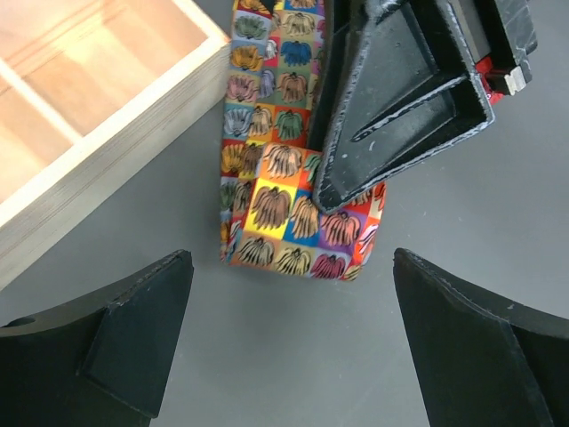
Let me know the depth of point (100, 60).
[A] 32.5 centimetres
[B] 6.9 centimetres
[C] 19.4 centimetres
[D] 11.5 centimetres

C

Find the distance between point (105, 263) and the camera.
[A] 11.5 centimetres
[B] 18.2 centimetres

B

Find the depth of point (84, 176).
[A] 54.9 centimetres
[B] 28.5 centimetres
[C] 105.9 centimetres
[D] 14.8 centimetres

D

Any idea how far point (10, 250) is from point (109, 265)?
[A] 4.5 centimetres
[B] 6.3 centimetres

A

